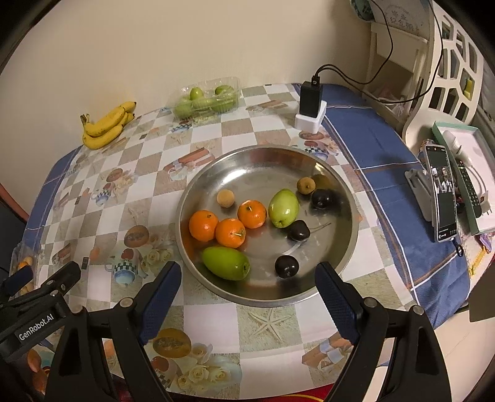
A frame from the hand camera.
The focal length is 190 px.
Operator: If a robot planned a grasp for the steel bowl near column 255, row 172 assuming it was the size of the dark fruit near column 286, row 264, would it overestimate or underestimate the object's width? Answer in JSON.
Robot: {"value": "underestimate"}
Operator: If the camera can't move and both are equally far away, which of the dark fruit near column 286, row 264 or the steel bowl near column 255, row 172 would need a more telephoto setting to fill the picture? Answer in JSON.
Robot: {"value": "the dark fruit"}
